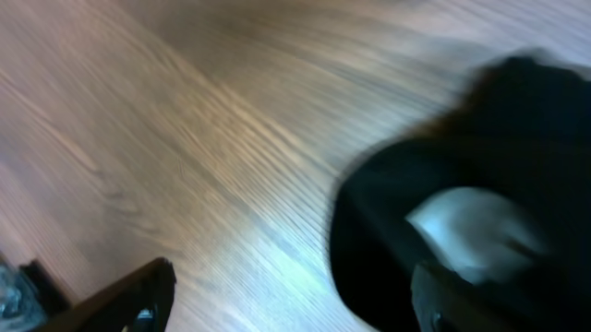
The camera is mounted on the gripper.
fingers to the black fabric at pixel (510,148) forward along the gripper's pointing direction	3.4 in
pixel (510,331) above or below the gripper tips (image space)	below
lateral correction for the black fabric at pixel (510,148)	right
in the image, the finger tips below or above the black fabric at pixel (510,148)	below
